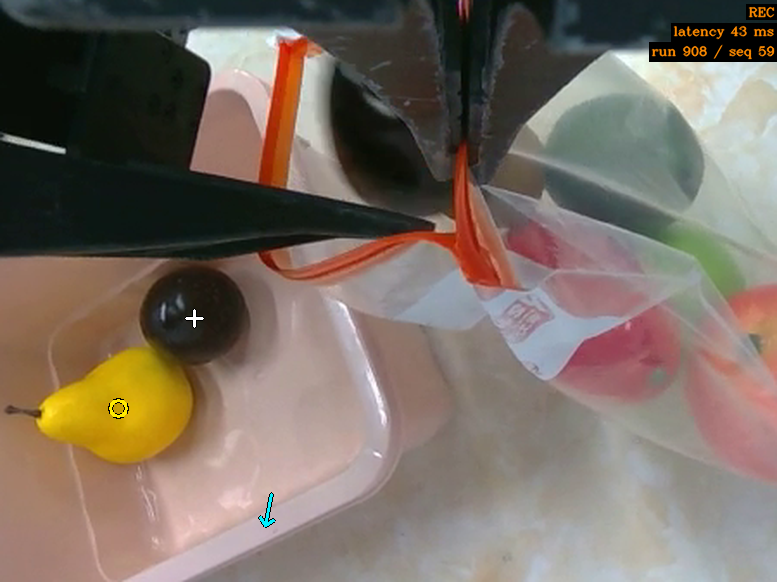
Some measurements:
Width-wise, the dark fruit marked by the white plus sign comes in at 0.064 m.
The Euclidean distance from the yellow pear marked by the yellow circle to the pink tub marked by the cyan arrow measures 0.197 m.
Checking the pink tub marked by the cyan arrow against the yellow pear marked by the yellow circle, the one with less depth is the pink tub.
